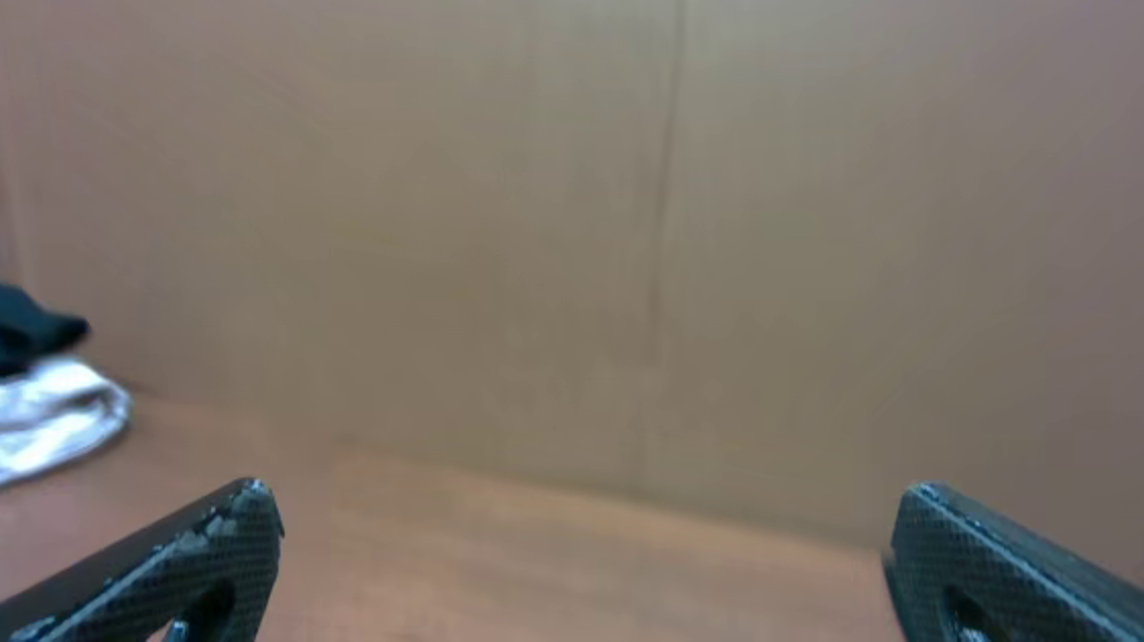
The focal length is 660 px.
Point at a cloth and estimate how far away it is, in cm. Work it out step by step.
Position in the image: (25, 421)
Endpoints: (20, 377), (40, 470)
Size in pixels = √((40 − 20)² + (470 − 377)²) = 95 px
True size ≈ 8.9 cm
Depth = focal length × true size / size in pixels = 660 × 8.9 / 95 = 61.8 cm
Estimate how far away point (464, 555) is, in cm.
53.8
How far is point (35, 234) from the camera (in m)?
0.82
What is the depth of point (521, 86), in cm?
61.9
